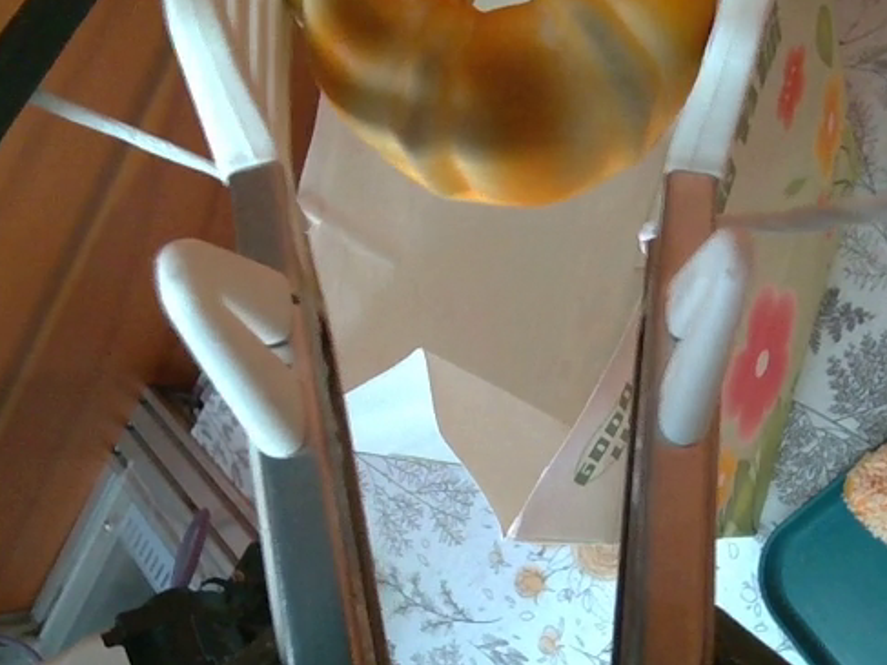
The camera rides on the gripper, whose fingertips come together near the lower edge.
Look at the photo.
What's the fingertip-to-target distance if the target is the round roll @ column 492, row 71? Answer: ~3.2in.
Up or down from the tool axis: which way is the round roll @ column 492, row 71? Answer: Up.
